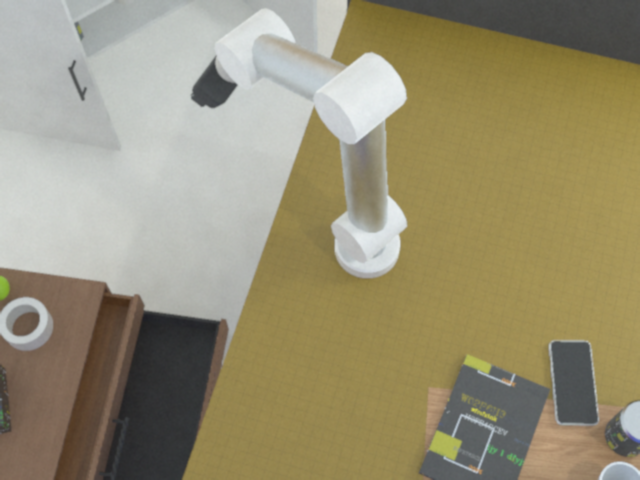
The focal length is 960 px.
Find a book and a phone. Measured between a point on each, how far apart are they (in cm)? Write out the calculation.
Book: at (485, 425), depth ≈ 168.0 cm
Phone: at (573, 383), depth ≈ 171.4 cm
Offset in the image plane ≈ 17.6 cm
Depth offset = 171.4 - 168.0 = 3.4 cm
Total distance = √(offset in the image plane² + depth offset²) = √(17.6² + 3.4²) = 17.9 cm
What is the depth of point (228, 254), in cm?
272.7
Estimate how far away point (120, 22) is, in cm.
304.9
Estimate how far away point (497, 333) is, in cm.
176.3
